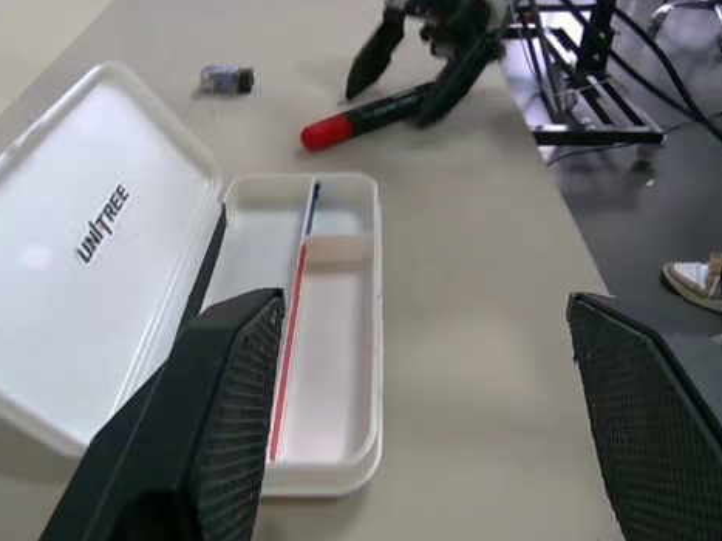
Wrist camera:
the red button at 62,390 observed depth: no red button visible
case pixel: 342,350
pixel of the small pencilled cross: small pencilled cross not visible
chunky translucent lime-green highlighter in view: false
